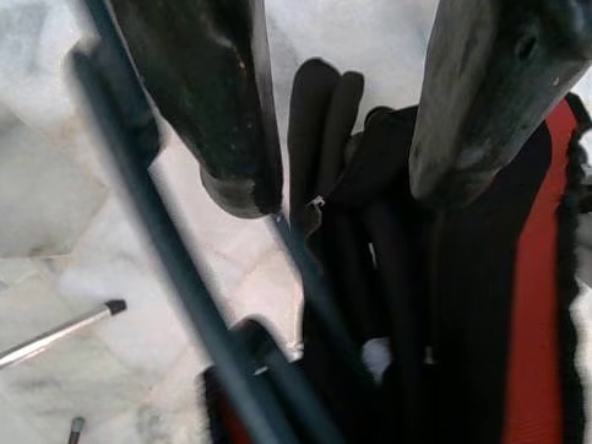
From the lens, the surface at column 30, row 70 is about 81.7 centimetres away.
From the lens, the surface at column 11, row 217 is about 90.8 centimetres away.
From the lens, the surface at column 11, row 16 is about 79.2 centimetres away.
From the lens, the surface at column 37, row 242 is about 92.1 centimetres away.
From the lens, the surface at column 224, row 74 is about 6.2 centimetres away.
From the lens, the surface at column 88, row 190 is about 87.6 centimetres away.
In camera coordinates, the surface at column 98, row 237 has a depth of 90.5 centimetres.
